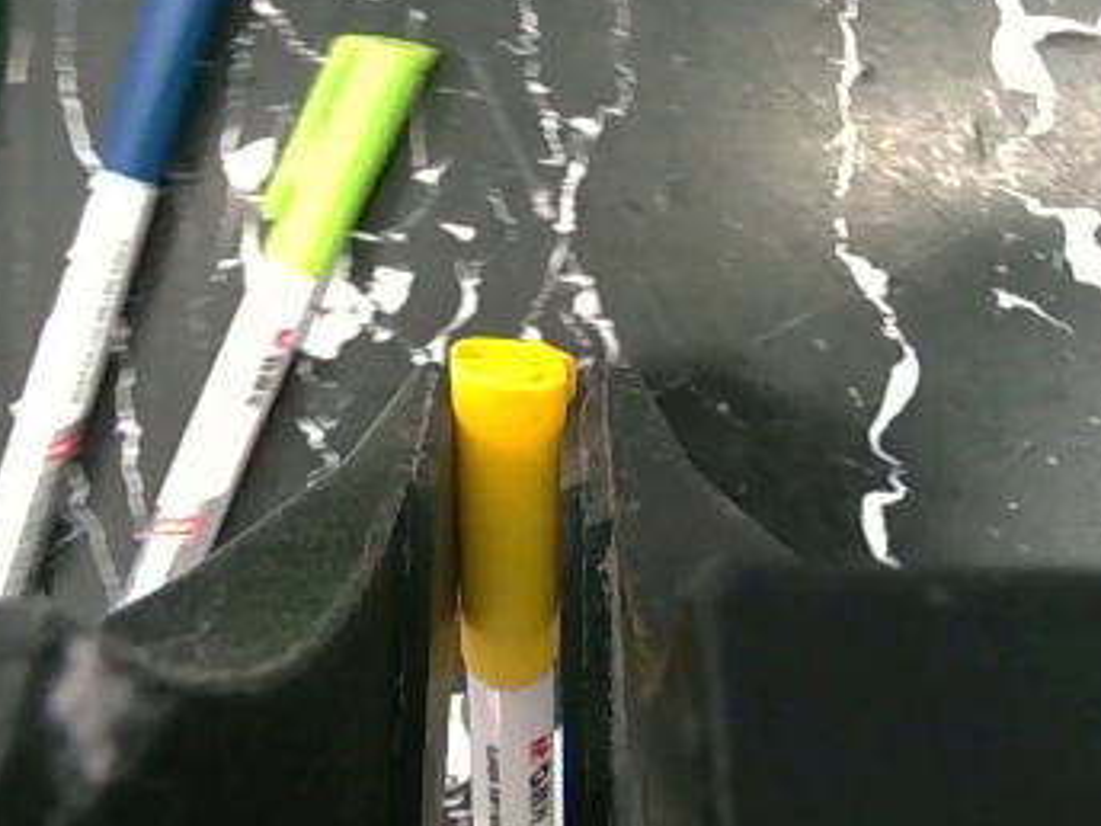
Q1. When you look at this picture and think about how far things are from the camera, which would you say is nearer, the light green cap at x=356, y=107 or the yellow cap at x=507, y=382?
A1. The yellow cap

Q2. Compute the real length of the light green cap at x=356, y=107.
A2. Around 1.6 inches

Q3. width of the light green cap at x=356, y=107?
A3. Around 0.6 inches

